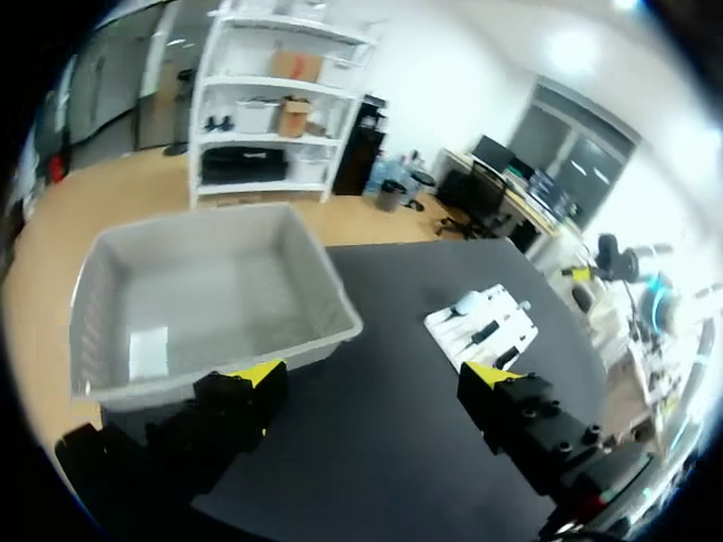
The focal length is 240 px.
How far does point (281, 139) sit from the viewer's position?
1380 mm

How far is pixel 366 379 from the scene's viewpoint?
272mm

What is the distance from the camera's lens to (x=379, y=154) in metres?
2.014

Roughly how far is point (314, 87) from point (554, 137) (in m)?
2.842

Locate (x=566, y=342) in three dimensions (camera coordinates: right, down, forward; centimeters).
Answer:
(55.5, 19.1, 49.1)

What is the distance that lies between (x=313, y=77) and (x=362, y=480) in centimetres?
189.3

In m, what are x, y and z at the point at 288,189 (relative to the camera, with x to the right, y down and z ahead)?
(-0.691, -0.720, 1.792)

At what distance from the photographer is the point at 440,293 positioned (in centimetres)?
44.1

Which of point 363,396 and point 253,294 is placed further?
point 253,294

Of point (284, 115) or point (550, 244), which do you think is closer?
point (284, 115)

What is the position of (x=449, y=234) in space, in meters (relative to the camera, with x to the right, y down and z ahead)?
(0.795, -0.433, 2.351)

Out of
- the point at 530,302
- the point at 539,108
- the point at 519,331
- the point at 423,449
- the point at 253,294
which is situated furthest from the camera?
the point at 539,108

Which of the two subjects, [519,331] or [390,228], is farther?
[390,228]

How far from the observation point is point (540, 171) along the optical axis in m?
1.902

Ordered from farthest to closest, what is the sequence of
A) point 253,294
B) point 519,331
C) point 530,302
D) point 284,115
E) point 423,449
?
1. point 284,115
2. point 530,302
3. point 519,331
4. point 253,294
5. point 423,449

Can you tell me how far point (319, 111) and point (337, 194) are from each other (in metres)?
0.847

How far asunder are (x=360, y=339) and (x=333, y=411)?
108 mm

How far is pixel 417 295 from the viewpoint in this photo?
415 millimetres

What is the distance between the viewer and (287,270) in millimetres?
350

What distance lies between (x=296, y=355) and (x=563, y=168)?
3.306 metres

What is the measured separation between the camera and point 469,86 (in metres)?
1.846

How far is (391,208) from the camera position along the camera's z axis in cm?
222.2

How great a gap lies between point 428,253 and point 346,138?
5.031ft
